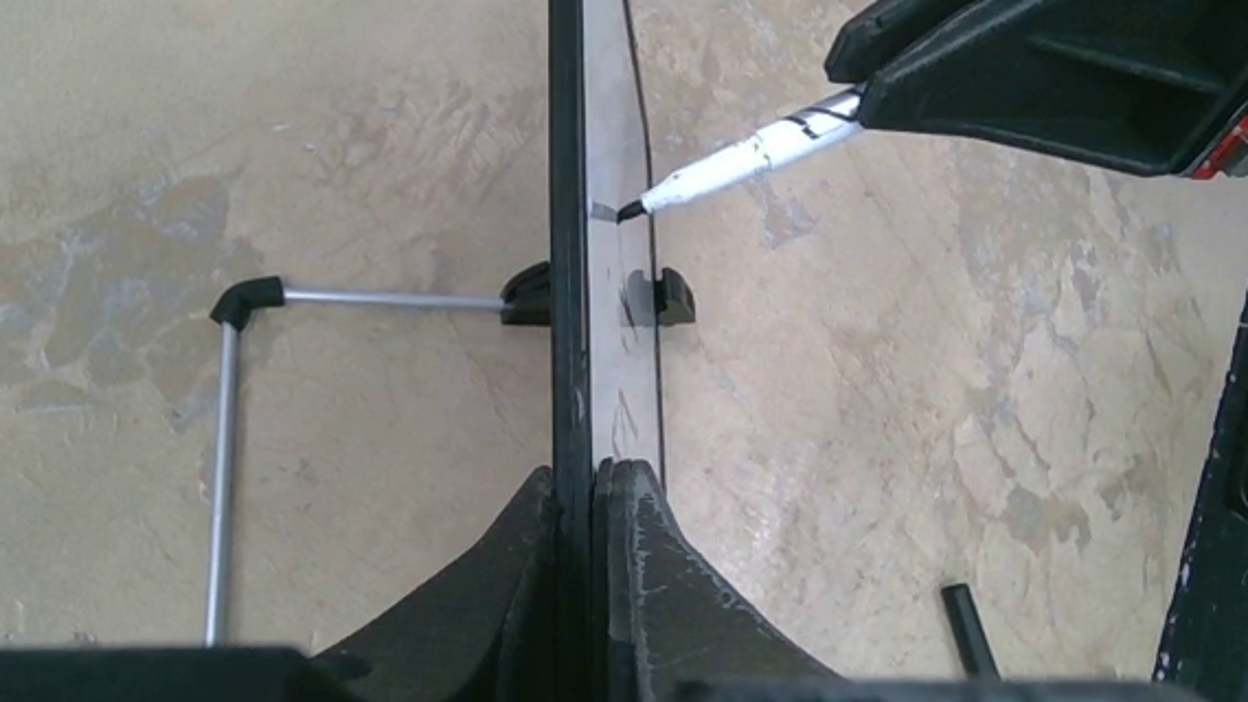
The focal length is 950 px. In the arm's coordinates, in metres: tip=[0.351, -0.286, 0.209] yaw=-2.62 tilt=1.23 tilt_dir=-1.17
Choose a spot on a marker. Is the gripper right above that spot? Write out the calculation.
Marker: at (821, 123)
Going straight down, the gripper lands at: (443, 587)
Gap right in the image ≈ 0.049 m
Gap up in the image ≈ 0.080 m
Image right, in the arm's axes = (cos(yaw), sin(yaw)) = (cos(-2.62), sin(-2.62)) = (-0.867, -0.498)
Image up, in the arm's axes = (-sin(yaw), cos(yaw)) = (0.498, -0.867)
Move = gap right · image right + gap up · image up = 0.049 · (-0.867, -0.498) + 0.080 · (0.498, -0.867) = (-0.003, -0.094) m
New position = tip + move = (0.351, -0.286) + (-0.003, -0.094) = (0.348, -0.380) m
Length of the move = √((-0.003)² + (-0.094)²) = 0.094 m
Lined up (within 0.02 m)? 0.094 ≥ 0.02, so no
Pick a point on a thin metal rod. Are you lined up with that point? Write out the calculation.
Thin metal rod: at (227, 349)
Going straight down, the gripper lands at: (443, 587)
Gap right in the image ≈ -0.079 m
Gap up in the image ≈ 0.074 m
Image right, in the arm's axes = (cos(yaw), sin(yaw)) = (cos(-2.62), sin(-2.62)) = (-0.867, -0.498)
Image up, in the arm's axes = (-sin(yaw), cos(yaw)) = (0.498, -0.867)
Move = gap right · image right + gap up · image up = -0.079 · (-0.867, -0.498) + 0.074 · (0.498, -0.867) = (0.105, -0.025) m
New position = tip + move = (0.351, -0.286) + (0.105, -0.025) = (0.456, -0.311) m
Length of the move = √(0.105² + (-0.025)²) = 0.108 m
Lined up (within 0.02 m)? 0.108 ≥ 0.02, so no
